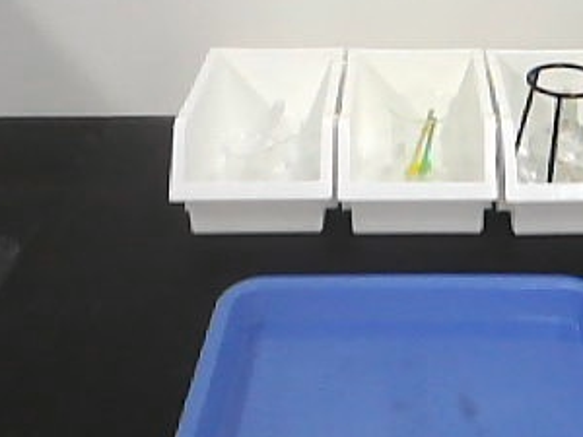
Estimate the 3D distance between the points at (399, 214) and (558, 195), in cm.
15.8
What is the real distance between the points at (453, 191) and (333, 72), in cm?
24.4
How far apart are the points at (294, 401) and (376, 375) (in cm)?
7.0
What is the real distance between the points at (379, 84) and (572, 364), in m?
0.447
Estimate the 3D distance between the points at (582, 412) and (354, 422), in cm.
17.4
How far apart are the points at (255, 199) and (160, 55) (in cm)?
31.4
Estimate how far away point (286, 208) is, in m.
0.965
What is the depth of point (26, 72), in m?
1.206
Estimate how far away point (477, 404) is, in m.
0.756
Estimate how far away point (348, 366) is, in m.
0.791
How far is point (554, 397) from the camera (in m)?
0.759
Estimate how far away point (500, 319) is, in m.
0.846
